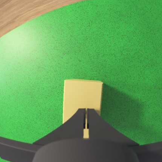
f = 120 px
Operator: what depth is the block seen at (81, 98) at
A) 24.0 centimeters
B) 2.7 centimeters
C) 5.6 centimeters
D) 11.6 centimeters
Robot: D
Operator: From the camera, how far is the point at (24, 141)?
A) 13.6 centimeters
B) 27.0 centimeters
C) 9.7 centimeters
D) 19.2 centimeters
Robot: D
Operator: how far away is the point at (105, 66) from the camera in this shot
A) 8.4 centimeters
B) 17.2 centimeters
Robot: B
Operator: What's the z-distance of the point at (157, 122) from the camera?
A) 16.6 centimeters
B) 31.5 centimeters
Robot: A
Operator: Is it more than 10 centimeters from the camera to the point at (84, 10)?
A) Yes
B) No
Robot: A
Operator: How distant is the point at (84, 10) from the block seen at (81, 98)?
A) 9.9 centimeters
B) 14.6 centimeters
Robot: B
